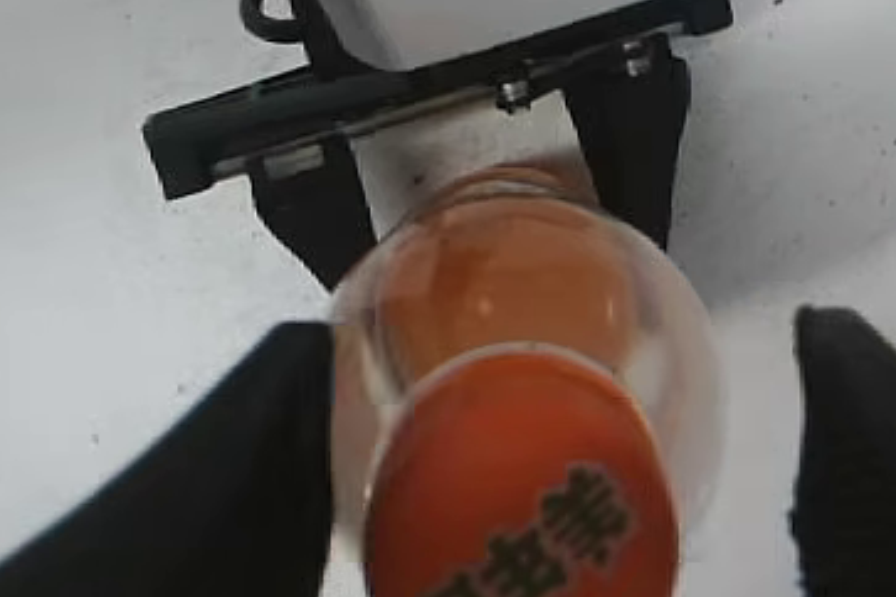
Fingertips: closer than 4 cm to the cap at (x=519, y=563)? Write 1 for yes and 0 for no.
1
